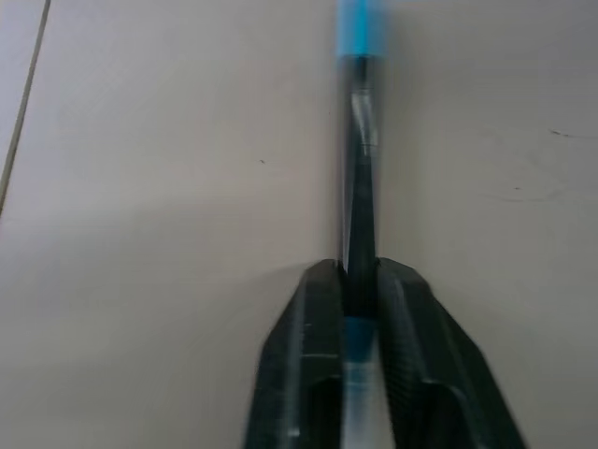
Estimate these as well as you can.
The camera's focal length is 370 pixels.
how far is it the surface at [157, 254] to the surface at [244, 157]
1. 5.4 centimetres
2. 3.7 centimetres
2

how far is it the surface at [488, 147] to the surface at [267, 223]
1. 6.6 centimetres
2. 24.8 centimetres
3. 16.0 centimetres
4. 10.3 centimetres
1

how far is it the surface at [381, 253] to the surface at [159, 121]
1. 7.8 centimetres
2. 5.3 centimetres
1

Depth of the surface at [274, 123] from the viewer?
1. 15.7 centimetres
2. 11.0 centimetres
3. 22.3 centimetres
2

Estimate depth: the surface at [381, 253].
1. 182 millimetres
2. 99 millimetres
2

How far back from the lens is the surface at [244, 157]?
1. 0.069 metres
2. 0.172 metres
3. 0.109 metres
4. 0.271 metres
3

